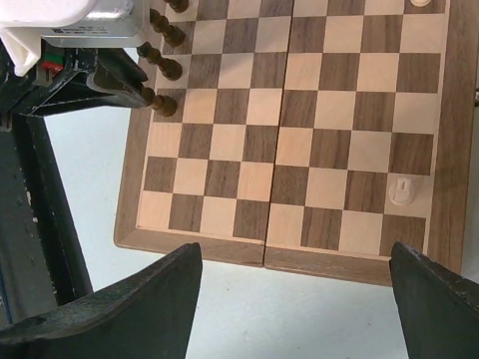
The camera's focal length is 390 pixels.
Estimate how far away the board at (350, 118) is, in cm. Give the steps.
True size ≈ 23.4 cm
Opposite edges: (179, 105), (471, 128)
Apparent size = √((471 − 179)² + (128 − 105)²) = 293 px
Distance from the camera = focal length × true size ÷ apparent size = 390 × 23.4 ÷ 293 = 31.1 cm
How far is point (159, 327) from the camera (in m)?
0.105
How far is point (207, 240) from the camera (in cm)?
31.7
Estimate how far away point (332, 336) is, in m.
0.310
